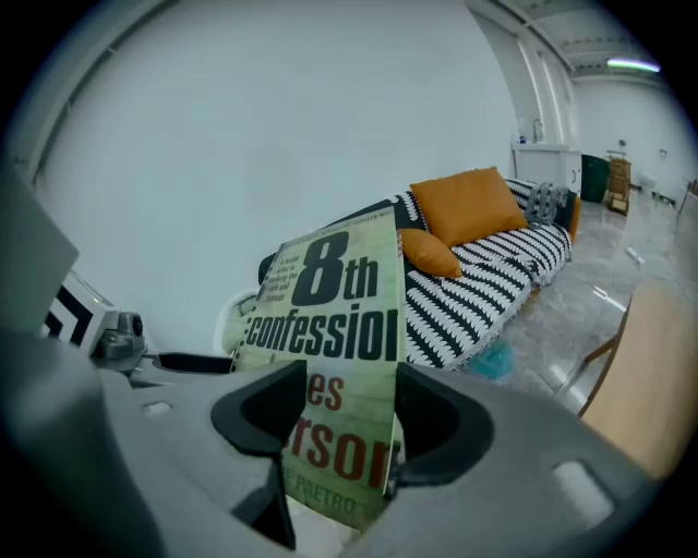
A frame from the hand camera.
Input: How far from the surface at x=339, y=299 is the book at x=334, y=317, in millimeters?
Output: 13 millimeters.
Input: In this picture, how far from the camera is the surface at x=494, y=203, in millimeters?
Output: 574 millimeters.
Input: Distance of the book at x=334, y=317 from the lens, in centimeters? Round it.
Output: 11 centimeters.
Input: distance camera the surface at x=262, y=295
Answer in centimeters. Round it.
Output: 15 centimeters.
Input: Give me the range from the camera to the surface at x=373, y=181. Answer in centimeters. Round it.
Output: 74 centimeters.
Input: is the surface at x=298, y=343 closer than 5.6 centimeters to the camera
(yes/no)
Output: No.
